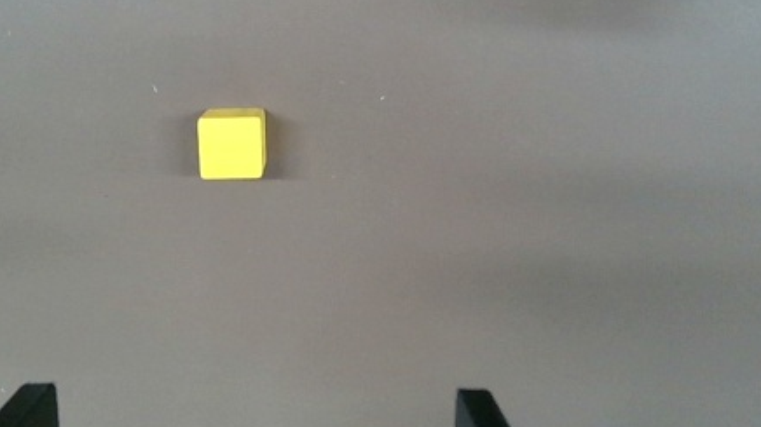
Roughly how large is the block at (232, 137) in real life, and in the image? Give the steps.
True span: about 5.5 cm
Edge pixels: (232, 108), (232, 178)
Span in pixels = 178 - 108 = 70 px
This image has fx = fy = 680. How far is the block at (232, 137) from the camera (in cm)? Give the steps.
Depth = focal length * true span / span in pixels = 680 * 5.5 / 70 = 53.4 cm
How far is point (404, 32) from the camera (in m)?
0.555
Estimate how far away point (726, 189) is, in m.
0.575
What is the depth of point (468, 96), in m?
0.565
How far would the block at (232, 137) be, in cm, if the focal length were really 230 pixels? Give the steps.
Depth = focal length * true span / span in pixels = 230 * 5.5 / 70 = 18.1 cm
